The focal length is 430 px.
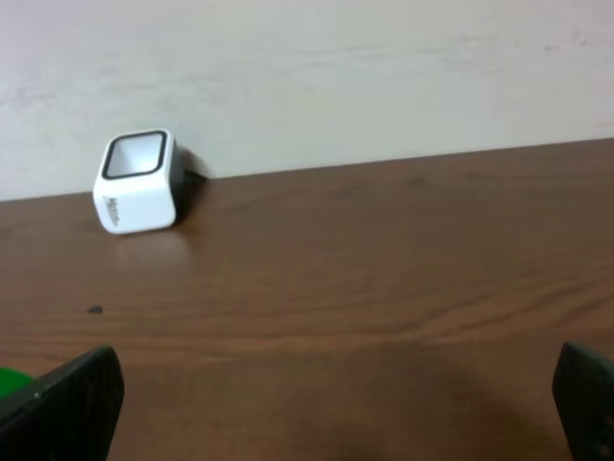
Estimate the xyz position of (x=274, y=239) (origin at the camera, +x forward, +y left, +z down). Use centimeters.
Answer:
(47.0, 3.4, 0.9)

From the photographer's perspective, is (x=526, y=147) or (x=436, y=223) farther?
(x=526, y=147)

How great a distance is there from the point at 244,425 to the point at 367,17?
1.477 feet

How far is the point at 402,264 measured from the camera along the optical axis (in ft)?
1.304

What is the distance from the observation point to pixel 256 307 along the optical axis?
1.236 ft

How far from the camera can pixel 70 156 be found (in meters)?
0.622

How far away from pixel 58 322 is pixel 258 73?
35.5cm

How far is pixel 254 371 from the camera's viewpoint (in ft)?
1.035

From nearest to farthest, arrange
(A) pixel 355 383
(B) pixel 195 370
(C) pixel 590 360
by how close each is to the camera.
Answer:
(C) pixel 590 360
(A) pixel 355 383
(B) pixel 195 370

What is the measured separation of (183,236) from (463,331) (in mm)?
327

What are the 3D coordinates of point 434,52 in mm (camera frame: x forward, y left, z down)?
(515, -157, -218)

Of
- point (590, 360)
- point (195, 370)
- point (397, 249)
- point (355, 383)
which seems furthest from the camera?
point (397, 249)

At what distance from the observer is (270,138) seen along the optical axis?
0.589 meters

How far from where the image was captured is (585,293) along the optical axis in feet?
1.083

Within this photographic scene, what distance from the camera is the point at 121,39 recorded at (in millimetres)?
532

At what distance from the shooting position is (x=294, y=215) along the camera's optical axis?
0.508 m

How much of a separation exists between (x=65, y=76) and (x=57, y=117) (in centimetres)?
6.0

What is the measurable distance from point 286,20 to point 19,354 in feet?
1.428

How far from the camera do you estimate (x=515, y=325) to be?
1.028 feet

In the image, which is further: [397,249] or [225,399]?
[397,249]

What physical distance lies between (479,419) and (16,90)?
2.132ft

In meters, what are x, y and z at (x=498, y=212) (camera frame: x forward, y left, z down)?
(0.450, -0.206, -0.019)

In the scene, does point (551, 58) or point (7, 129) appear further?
point (7, 129)
